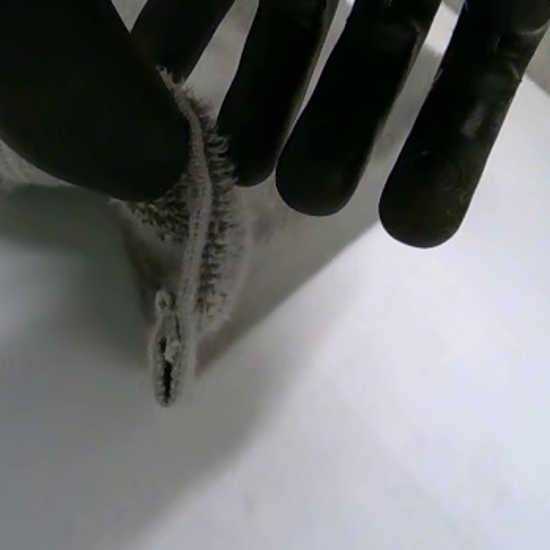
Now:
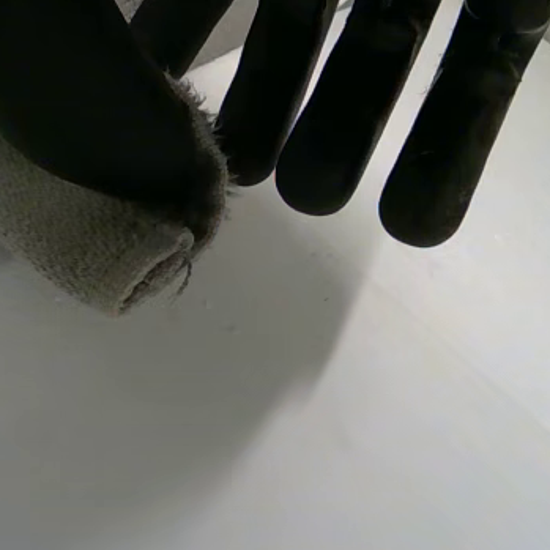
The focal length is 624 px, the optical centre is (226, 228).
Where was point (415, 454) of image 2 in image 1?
out of view
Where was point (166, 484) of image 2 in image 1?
out of view
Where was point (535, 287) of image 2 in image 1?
out of view
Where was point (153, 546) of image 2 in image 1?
out of view
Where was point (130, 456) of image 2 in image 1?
out of view
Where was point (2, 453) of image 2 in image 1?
out of view
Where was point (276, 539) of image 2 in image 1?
out of view
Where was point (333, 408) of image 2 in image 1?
out of view
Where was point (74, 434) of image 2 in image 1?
out of view
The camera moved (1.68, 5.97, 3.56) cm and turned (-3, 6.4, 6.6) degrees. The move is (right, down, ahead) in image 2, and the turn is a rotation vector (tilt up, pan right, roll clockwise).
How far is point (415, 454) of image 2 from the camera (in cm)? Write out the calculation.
Same point in image 1: out of view, so can't triangulate
Depth: about 14.0 cm
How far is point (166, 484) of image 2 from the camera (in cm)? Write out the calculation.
Same point in image 1: out of view, so can't triangulate
Depth: about 10.7 cm
